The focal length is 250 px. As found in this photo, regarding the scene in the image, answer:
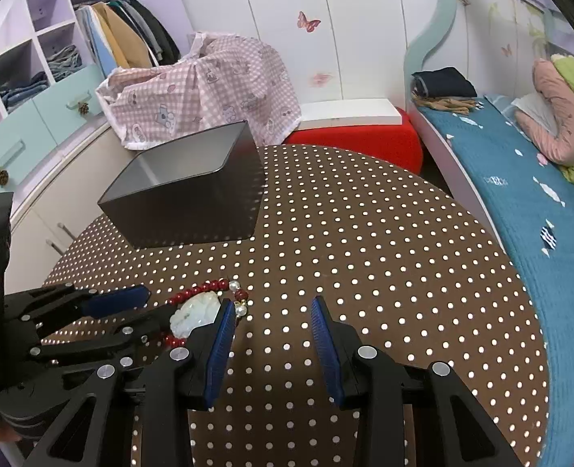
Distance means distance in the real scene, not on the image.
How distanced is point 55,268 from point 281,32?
142.0cm

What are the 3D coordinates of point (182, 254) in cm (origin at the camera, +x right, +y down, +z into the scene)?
(-9.4, 1.9, 21.2)

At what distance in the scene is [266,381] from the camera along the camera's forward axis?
0.125 m

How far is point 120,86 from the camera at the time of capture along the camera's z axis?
706 millimetres

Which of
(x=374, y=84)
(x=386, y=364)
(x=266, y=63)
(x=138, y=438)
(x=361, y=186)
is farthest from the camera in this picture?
(x=374, y=84)

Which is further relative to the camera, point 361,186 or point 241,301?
point 361,186

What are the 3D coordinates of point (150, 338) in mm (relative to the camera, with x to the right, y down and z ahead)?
(-87, 67, 133)

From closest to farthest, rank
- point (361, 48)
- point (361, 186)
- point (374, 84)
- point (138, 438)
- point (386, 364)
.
point (386, 364) < point (138, 438) < point (361, 186) < point (361, 48) < point (374, 84)

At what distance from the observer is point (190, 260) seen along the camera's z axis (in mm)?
204

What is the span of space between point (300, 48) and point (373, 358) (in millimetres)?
1473

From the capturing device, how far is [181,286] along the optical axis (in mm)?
187

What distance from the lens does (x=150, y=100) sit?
26.34 inches

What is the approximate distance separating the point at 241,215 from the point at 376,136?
1104 millimetres

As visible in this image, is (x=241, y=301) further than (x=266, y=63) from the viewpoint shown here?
No

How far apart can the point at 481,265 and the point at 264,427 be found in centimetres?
18.0

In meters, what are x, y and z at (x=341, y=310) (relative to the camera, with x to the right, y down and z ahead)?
(0.035, 0.047, 0.148)

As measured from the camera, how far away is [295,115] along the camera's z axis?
114.1cm

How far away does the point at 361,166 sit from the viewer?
0.245m

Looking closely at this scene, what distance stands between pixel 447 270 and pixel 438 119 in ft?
3.567

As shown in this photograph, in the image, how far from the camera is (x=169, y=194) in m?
0.175

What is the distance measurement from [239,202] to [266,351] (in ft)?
0.353

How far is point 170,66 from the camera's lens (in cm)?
88.3

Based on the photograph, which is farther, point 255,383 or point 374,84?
point 374,84
